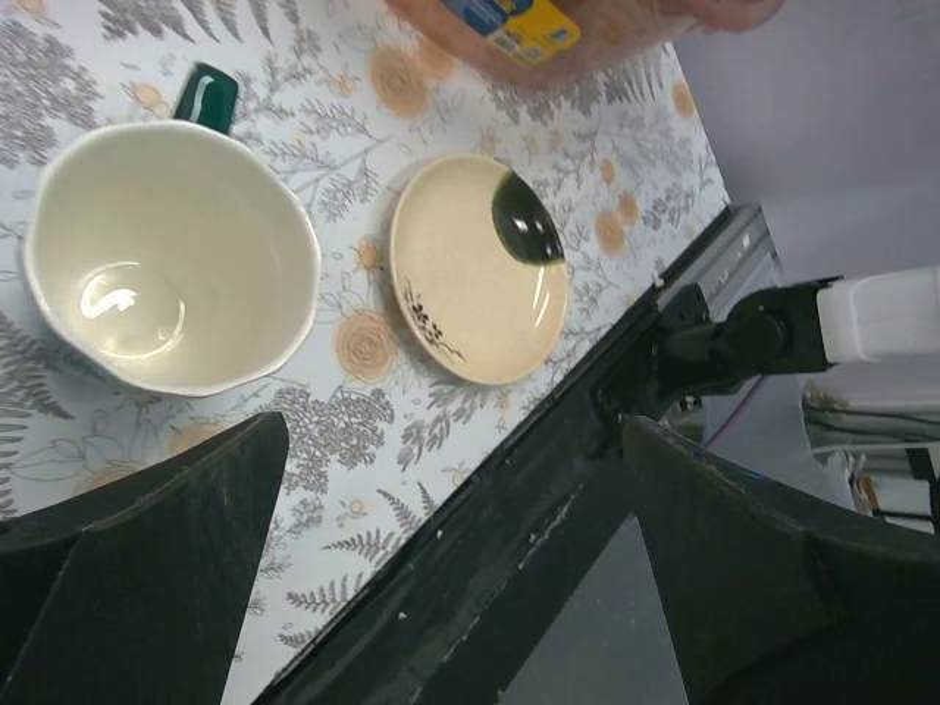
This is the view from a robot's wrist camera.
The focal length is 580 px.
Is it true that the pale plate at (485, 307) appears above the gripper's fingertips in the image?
Yes.

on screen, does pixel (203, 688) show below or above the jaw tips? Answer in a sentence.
Pixel (203, 688) appears below the jaw tips in the frame.

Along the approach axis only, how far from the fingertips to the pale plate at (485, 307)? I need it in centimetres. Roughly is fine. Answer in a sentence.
In the pointing direction, the distance still to close between the jaws and the pale plate at (485, 307) is 19 centimetres.

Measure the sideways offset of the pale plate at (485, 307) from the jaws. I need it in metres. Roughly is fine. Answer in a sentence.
To line the gripper up with the pale plate at (485, 307), it needs to move 0.02 metres to the right.

